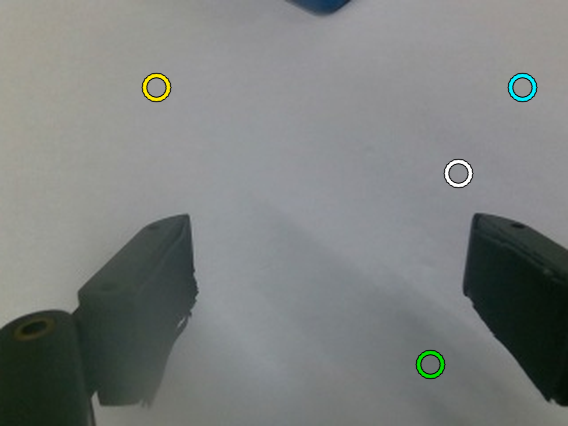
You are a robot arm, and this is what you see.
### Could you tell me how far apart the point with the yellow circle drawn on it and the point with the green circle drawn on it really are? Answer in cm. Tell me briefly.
Straight line: 16.5 centimetres.

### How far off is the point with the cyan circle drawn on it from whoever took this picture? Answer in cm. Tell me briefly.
Estimated at 16.3 centimetres.

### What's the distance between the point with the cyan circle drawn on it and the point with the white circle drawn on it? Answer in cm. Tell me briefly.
The distance is about 5.4 centimetres.

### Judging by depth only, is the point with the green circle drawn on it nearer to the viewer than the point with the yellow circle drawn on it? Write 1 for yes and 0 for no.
1

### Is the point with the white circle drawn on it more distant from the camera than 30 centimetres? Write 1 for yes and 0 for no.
0

